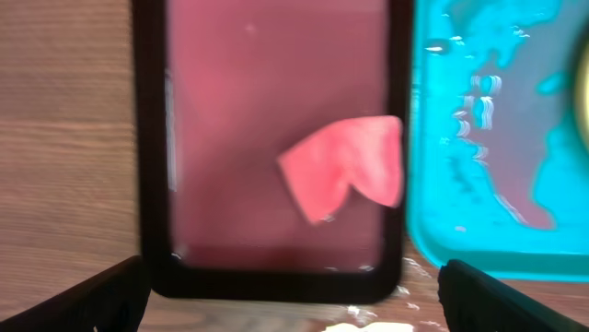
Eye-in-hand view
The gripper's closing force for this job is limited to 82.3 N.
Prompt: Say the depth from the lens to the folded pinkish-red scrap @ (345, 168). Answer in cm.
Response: about 20.0 cm

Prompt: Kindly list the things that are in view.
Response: In view are a dark-rimmed tray, a pinkish-red piece of material, part of a blue container, a yellowish object at the right edge, two dark gripper tips and a brown surface.

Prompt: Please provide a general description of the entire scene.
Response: The slightly blurred photo looks down on a brown, wood-like surface holding a dark-rimmed tray with a reddish interior, in which a pinkish-red piece of material lies. Part of a bright blue, glossy object with what appears to be liquid inside is visible at the right. Two dark gripper tips appear at the lower corners.

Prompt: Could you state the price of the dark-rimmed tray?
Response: The price of the tray cannot be determined from the photo.

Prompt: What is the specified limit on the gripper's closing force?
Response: 82.3 N

